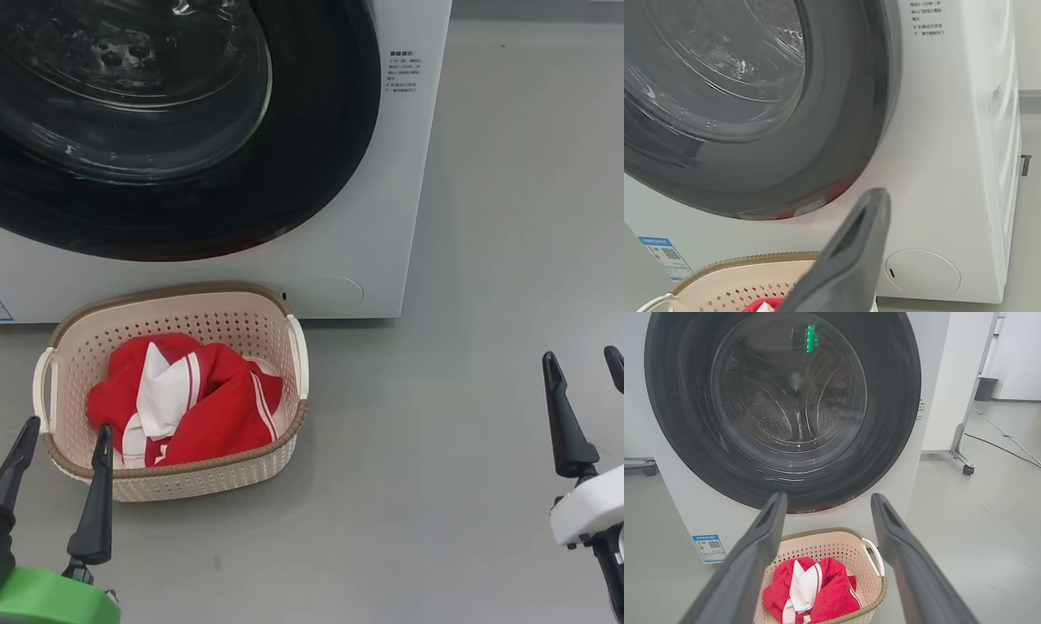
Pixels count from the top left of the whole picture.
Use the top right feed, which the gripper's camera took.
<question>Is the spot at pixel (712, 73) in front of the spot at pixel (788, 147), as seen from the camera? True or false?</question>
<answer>false</answer>
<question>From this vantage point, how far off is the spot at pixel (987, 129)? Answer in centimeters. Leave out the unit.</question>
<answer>42.3</answer>
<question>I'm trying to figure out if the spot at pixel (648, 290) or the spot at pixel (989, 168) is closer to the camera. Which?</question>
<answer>spot at pixel (989, 168)</answer>
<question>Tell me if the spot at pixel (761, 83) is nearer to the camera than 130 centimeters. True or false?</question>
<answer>true</answer>
